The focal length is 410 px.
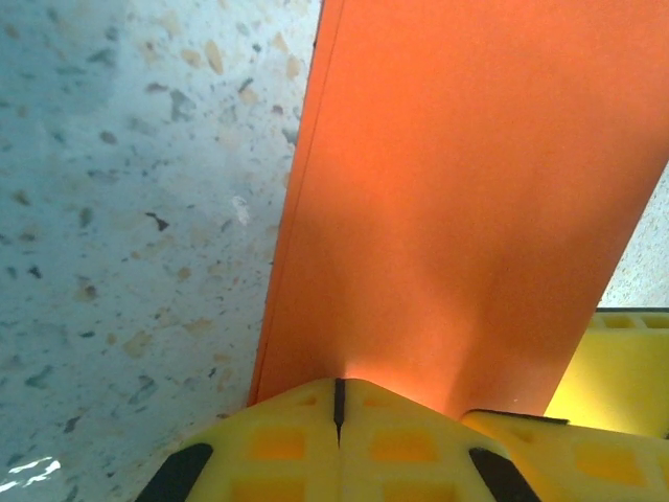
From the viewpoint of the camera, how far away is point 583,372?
0.419 feet

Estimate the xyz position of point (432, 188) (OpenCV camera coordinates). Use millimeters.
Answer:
(19, -12, 78)

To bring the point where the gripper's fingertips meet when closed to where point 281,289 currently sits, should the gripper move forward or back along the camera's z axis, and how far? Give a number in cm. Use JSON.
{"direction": "back", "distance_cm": 2.1}

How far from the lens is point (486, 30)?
6.9 cm

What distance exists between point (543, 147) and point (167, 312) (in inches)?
3.18

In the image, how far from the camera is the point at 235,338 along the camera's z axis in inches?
2.77

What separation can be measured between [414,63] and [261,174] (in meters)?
0.03

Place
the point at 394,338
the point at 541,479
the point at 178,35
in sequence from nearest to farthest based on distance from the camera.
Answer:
the point at 178,35
the point at 541,479
the point at 394,338

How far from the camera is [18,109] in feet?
0.14

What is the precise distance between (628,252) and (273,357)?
20.7cm

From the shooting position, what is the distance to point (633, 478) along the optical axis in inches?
2.68

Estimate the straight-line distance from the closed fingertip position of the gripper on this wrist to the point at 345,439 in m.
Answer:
0.03

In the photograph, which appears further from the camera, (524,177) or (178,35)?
(524,177)

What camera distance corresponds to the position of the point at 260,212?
0.208ft

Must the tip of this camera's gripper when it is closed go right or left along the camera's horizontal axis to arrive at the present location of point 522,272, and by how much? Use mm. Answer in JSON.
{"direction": "right", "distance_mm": 46}

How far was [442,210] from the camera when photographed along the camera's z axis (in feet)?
0.27

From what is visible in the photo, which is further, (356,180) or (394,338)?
(394,338)

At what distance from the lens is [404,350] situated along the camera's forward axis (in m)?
0.09

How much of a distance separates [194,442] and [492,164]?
0.07m

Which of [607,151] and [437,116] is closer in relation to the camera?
[437,116]

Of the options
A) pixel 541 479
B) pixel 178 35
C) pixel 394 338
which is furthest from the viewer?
pixel 394 338

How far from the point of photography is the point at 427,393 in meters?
0.11

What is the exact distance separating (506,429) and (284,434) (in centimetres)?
4.8

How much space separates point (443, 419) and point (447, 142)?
49 mm

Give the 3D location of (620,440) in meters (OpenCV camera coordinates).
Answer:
(0.055, 0.037, 0.078)

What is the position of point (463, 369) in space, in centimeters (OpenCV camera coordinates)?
(3.4, 3.2, 10.8)

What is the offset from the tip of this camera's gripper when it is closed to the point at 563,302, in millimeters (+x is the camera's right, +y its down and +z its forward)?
(64, -19, 21)
